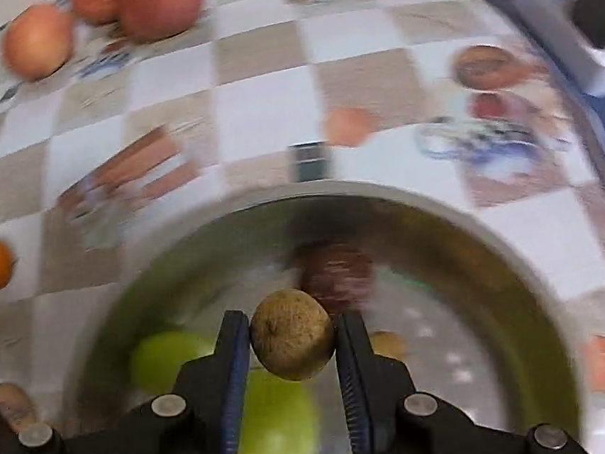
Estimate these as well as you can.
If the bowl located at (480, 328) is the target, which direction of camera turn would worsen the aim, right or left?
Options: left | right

left

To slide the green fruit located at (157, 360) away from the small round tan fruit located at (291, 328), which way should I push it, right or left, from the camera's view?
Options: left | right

left

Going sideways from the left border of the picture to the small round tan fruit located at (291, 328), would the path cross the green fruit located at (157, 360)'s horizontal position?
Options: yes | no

yes

